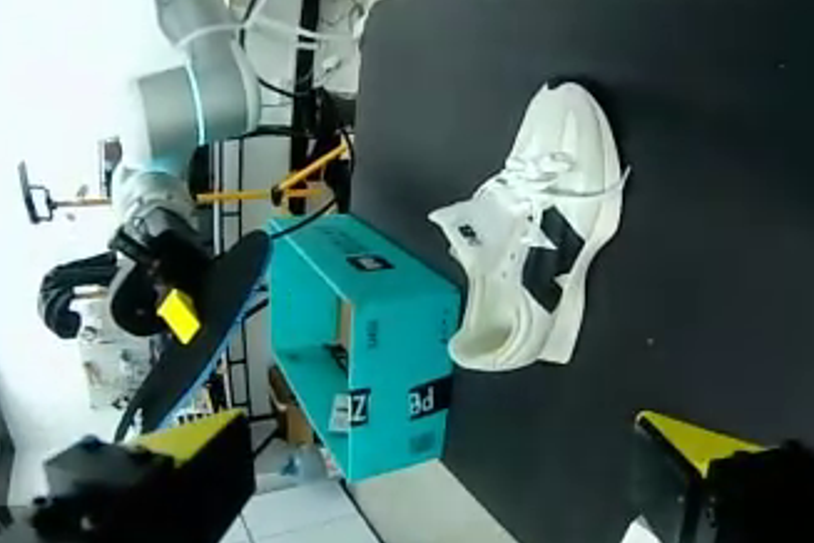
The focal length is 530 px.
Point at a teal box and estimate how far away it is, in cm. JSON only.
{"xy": [372, 404], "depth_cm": 66.1}
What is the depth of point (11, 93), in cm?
229.6
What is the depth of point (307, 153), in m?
3.302
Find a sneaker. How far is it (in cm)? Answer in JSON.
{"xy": [533, 225], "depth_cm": 45.1}
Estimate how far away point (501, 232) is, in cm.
44.3
